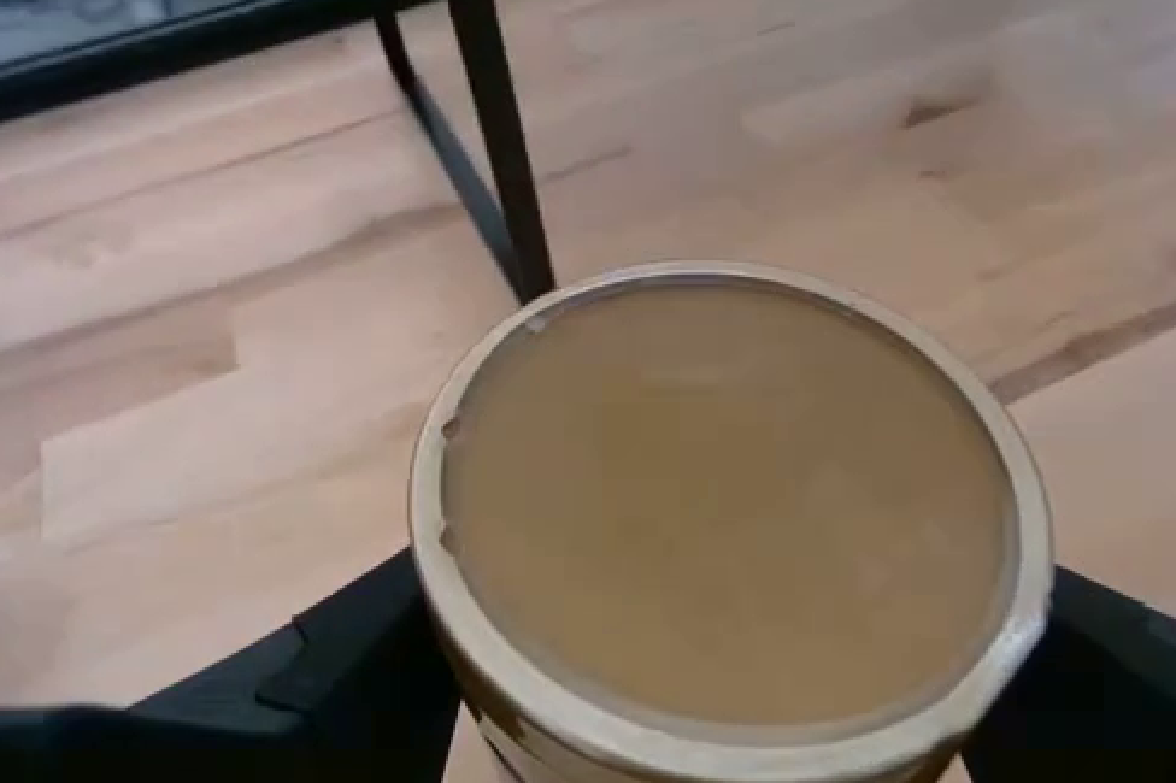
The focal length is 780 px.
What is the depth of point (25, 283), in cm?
31.1
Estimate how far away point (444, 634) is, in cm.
6.1
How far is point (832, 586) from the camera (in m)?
0.069
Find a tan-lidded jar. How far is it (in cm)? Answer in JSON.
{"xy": [733, 536], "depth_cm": 7.3}
